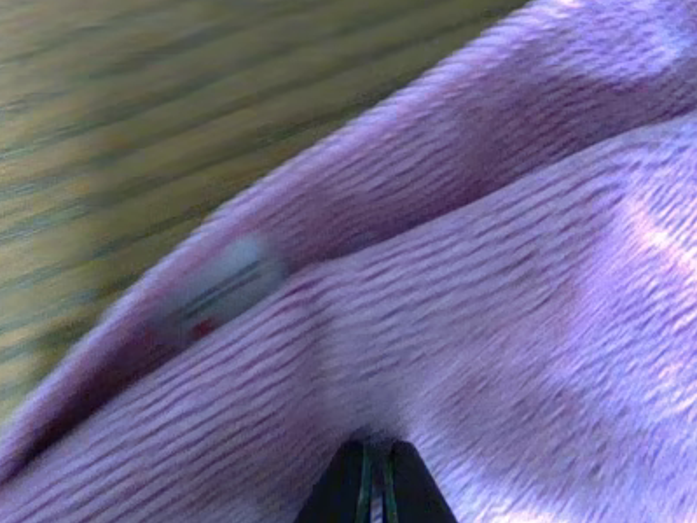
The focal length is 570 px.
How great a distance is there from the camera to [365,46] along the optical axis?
0.094 metres

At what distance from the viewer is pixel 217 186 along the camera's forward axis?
95 millimetres

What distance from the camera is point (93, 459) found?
7.9 centimetres

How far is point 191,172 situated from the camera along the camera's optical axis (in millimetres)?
95

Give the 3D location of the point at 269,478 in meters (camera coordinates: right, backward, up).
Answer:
(-0.011, -0.082, -0.031)

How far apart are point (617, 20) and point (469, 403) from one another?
6.1 centimetres

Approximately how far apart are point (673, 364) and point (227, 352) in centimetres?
6.6

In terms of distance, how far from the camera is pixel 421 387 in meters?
0.081

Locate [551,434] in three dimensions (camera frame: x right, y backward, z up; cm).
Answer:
(3.1, -8.4, -2.6)

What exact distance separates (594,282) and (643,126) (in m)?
0.025

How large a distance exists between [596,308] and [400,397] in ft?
0.102

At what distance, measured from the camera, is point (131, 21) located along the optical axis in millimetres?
92

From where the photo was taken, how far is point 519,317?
0.261 feet

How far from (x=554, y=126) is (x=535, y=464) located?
51mm

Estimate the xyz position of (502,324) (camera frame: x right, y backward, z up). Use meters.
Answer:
(0.022, -0.079, -0.009)

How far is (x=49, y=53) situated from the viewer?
0.301 feet

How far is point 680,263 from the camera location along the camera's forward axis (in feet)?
0.263

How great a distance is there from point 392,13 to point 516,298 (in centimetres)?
5.1
